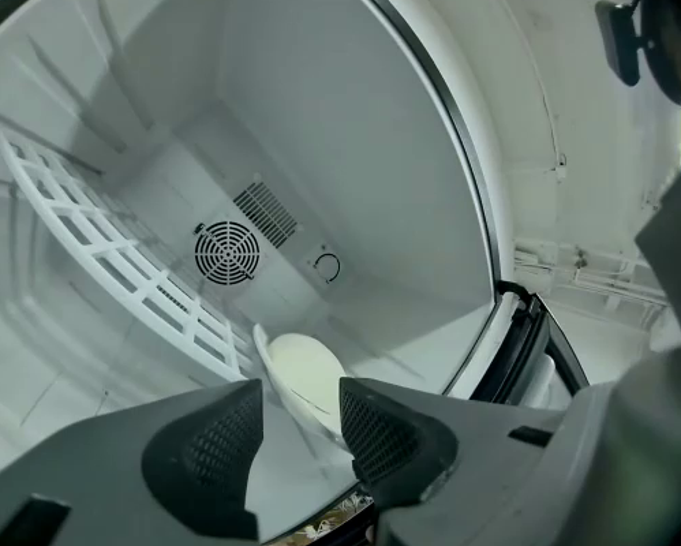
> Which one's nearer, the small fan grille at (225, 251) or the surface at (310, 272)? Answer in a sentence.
The closer one is the small fan grille at (225, 251).
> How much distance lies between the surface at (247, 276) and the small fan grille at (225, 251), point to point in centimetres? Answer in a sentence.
It comes to 4.4 centimeters.
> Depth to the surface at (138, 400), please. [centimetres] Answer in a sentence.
The surface at (138, 400) sits about 17.8 centimeters away.
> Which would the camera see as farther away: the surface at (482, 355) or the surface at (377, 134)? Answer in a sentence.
The surface at (482, 355) is more distant.
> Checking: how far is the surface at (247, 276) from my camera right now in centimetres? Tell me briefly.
24.7 centimeters, roughly.
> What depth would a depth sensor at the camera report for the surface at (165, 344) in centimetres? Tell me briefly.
20.5 centimeters or so.
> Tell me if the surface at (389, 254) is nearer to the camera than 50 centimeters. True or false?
true
